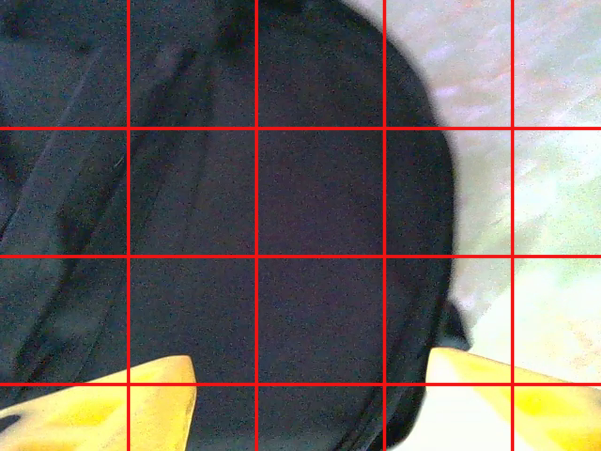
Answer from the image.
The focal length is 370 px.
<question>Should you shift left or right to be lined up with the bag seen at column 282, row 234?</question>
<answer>left</answer>
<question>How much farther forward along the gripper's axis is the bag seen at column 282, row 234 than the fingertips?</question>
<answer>117 mm</answer>
